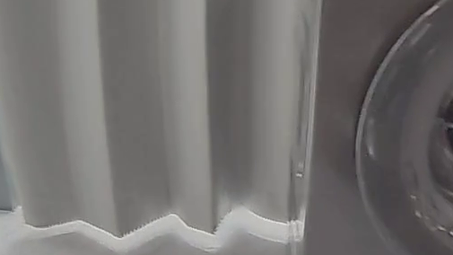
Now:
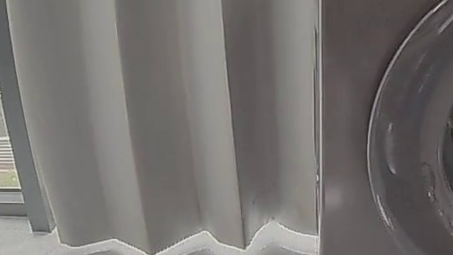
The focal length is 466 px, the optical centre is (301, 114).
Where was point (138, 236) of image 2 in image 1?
[107, 219]
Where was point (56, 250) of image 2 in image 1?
[20, 231]
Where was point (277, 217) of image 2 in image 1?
[247, 203]
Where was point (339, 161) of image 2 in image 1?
[326, 152]
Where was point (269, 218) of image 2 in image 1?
[238, 204]
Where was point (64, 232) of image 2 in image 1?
[28, 211]
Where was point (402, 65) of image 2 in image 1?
[396, 61]
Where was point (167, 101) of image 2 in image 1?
[141, 82]
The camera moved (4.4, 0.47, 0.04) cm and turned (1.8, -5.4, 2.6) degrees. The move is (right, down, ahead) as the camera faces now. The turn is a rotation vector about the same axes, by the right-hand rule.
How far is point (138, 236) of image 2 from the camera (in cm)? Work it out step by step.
Match in image 1: (107, 219)
Lens distortion: too large to triangulate
Depth: about 109.2 cm
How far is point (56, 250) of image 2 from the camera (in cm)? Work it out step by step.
Match in image 1: (20, 231)
Lens distortion: too large to triangulate
Depth: about 112.4 cm
